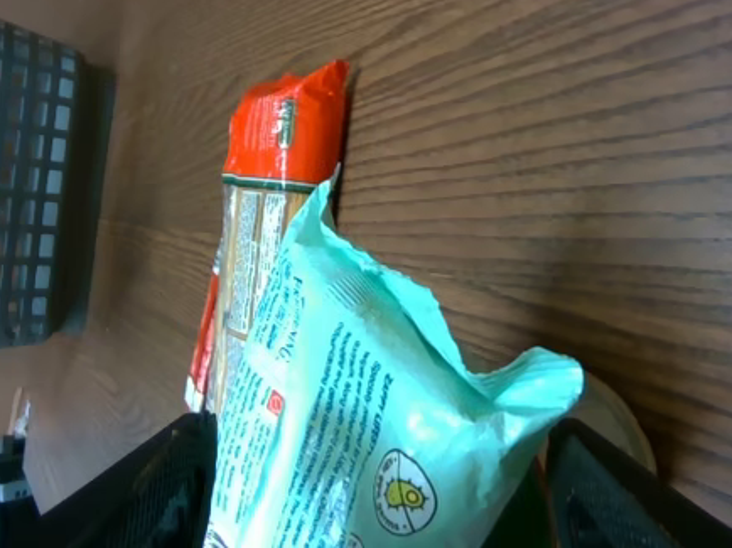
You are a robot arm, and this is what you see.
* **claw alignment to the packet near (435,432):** 0.8 cm right, 1.2 cm up
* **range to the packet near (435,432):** 8.1 cm
